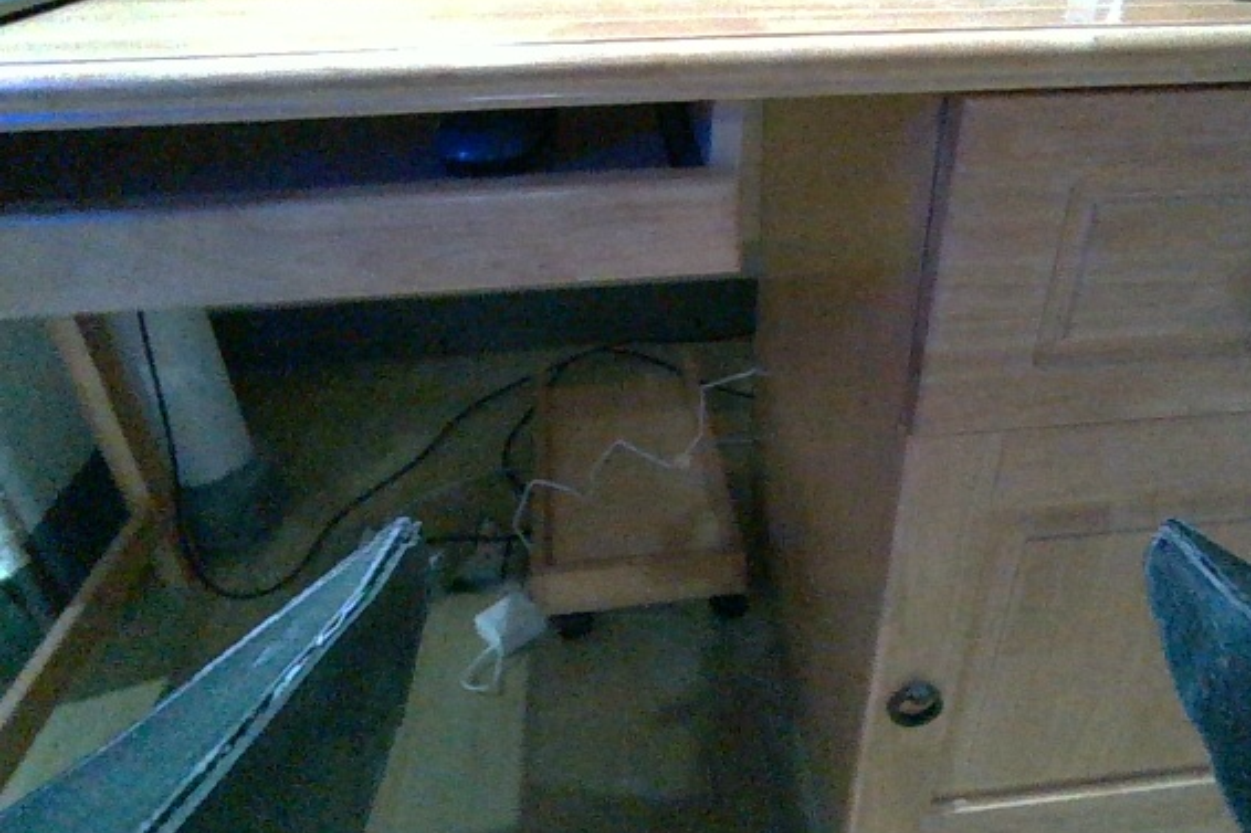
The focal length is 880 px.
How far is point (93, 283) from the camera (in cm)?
37.7
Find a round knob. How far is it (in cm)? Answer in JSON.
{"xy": [913, 705], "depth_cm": 64.0}
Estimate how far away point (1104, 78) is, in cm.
38.9
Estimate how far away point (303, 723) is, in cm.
7.5
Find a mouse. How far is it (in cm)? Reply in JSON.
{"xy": [487, 142], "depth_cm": 39.0}
